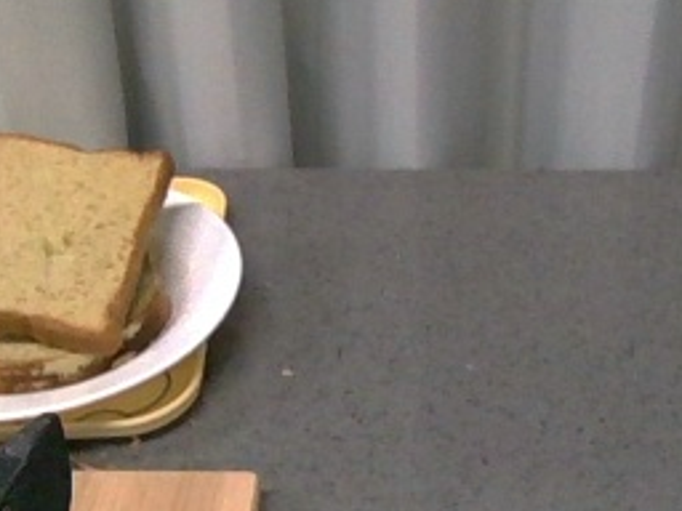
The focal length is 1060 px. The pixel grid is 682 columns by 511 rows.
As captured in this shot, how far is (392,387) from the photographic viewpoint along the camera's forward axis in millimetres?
517

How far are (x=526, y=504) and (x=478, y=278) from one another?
0.562ft

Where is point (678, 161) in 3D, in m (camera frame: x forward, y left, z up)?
(0.721, -0.233, 0.066)

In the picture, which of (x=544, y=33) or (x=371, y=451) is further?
(x=544, y=33)

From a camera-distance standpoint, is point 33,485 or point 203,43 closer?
point 33,485

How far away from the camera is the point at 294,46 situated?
0.706 meters

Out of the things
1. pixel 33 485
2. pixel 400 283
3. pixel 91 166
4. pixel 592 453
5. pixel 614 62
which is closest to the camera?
pixel 33 485

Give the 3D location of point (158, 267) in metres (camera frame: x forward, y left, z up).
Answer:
(0.558, 0.094, -0.006)

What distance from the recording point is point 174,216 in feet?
1.898

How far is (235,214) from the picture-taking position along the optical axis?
26.12 inches

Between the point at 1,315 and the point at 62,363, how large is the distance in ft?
0.113

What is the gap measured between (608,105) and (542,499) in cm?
32.0

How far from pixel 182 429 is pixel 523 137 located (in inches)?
13.60

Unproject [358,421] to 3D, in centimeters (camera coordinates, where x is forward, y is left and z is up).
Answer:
(49.6, -0.8, -7.7)

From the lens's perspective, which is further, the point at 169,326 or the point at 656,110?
the point at 656,110

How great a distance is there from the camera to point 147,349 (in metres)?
0.504

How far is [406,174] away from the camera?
27.64 inches

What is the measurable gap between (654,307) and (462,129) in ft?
0.691

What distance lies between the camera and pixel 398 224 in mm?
649

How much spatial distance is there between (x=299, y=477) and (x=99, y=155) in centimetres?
18.2

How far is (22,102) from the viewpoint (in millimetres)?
682

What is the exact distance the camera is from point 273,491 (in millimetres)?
463

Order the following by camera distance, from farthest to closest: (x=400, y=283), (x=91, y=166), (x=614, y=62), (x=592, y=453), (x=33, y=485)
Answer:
(x=614, y=62)
(x=400, y=283)
(x=91, y=166)
(x=592, y=453)
(x=33, y=485)
